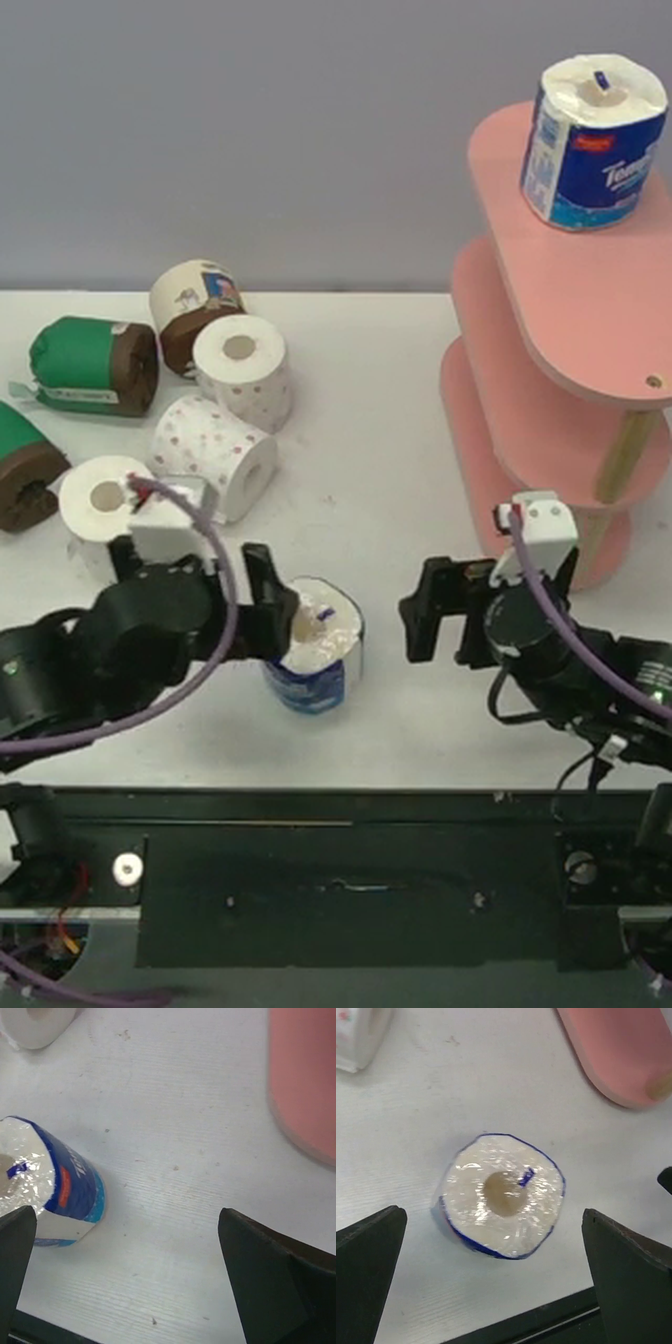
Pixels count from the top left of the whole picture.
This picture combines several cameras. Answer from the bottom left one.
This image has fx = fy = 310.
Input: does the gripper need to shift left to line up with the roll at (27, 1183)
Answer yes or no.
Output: yes
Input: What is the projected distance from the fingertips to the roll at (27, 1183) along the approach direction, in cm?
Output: approx. 6.6 cm
